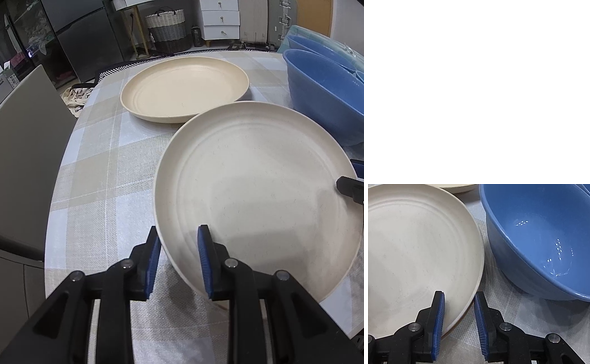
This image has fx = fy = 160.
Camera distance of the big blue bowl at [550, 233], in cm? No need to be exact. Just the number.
19

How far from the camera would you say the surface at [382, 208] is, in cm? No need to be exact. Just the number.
16

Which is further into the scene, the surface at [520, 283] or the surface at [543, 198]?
surface at [543, 198]

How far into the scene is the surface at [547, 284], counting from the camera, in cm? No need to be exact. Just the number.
9

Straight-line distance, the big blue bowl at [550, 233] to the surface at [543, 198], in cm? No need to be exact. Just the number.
5

